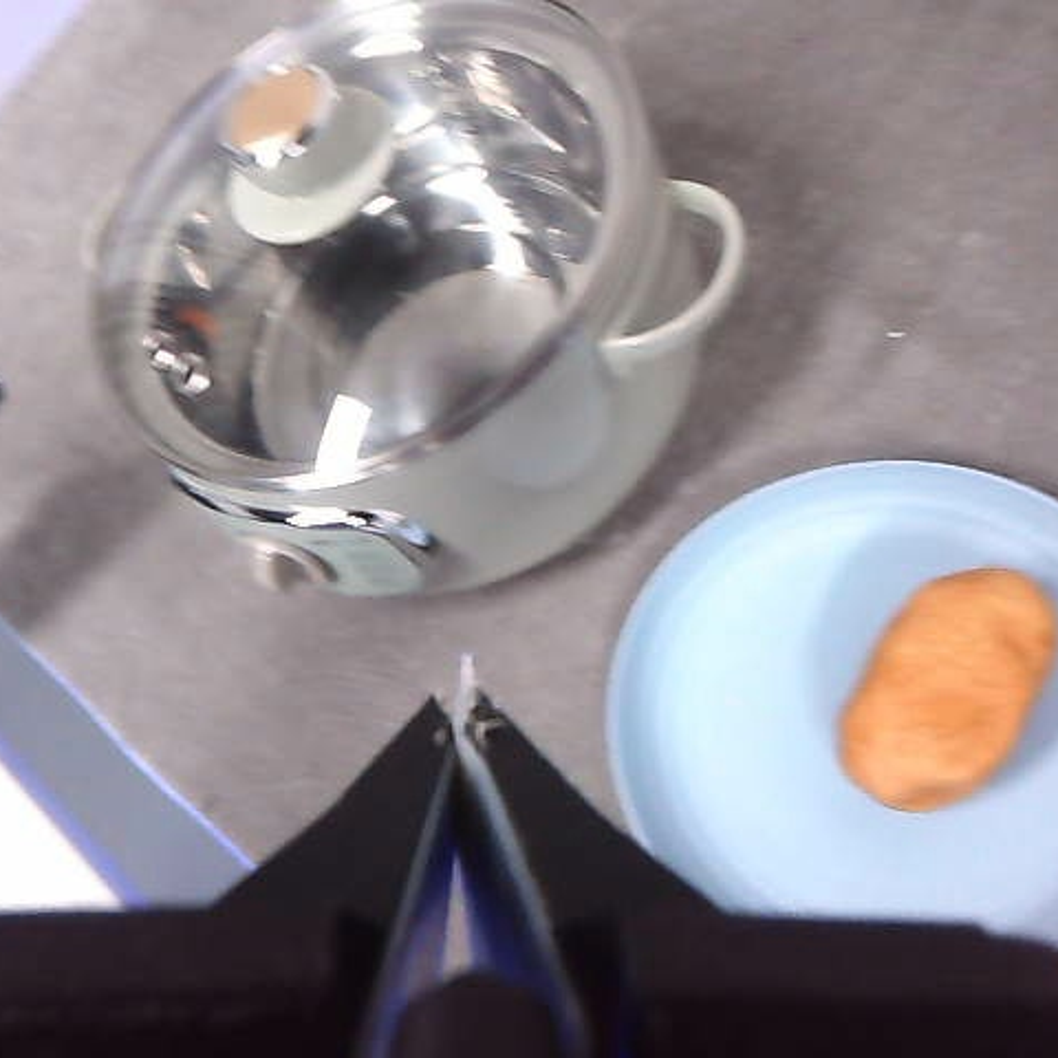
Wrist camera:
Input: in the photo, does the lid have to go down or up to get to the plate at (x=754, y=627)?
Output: Down.
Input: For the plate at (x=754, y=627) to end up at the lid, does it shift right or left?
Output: Left.
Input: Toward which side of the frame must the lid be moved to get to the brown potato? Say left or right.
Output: Right.
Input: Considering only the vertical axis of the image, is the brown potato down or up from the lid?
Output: Down.
